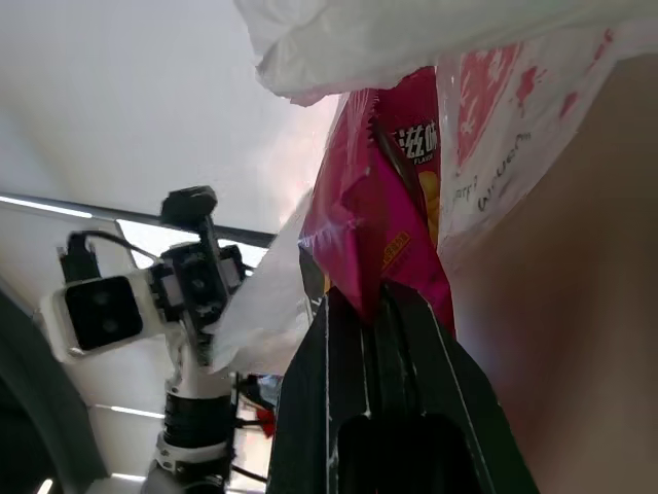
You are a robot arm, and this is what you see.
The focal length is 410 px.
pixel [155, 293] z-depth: 25.2 centimetres.
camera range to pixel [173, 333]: 26.2 centimetres.
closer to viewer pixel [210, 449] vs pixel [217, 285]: Pixel [217, 285].
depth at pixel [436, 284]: 10.4 centimetres.
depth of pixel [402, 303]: 7.5 centimetres.
